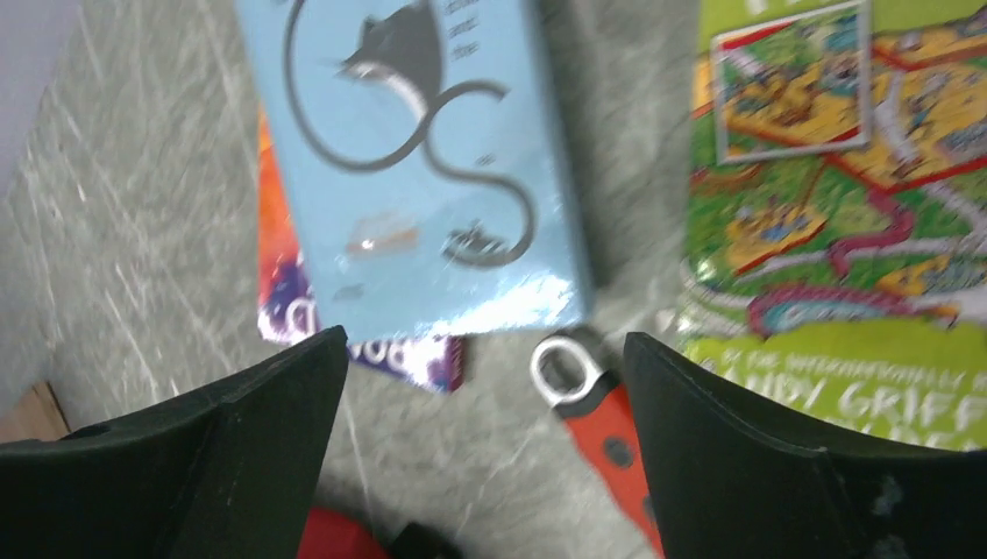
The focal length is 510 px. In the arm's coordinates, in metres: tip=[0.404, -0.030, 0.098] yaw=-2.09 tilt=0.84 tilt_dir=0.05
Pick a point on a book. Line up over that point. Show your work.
Book: pixel (405, 87)
Spot straight below the gripper: (561, 302)
Offset right in the picture ≈ -0.068 m
Offset up in the picture ≈ 0.083 m
Picture right, in the arm's axes = (cos(yaw), sin(yaw)) = (cos(-2.09), sin(-2.09)) = (-0.496, -0.868)
Picture up, in the arm's axes = (-sin(yaw), cos(yaw)) = (0.868, -0.496)
Move = offset right × picture right + offset up × picture up = -0.068 × (-0.496, -0.868) + 0.083 × (0.868, -0.496) = (0.106, 0.018) m
New position = tip + move = (0.404, -0.030) + (0.106, 0.018) = (0.510, -0.012) m
Length of the move = √(0.106² + 0.018²) = 0.108 m
Lined up to begin with (within 0.02 m)? 0.108 ≥ 0.02, so no
